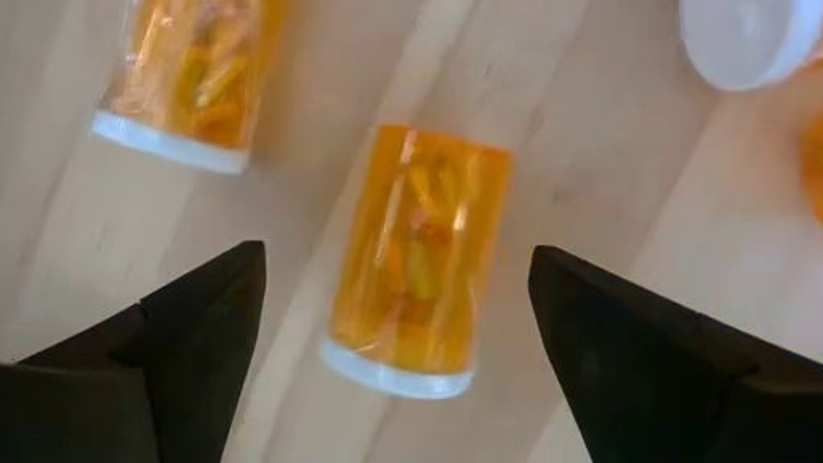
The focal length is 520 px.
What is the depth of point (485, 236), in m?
0.147
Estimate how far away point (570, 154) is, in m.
0.165
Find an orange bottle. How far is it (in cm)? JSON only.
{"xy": [178, 108], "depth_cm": 13.7}
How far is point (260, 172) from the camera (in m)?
0.178
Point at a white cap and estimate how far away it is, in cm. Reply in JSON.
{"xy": [417, 385], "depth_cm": 13.7}
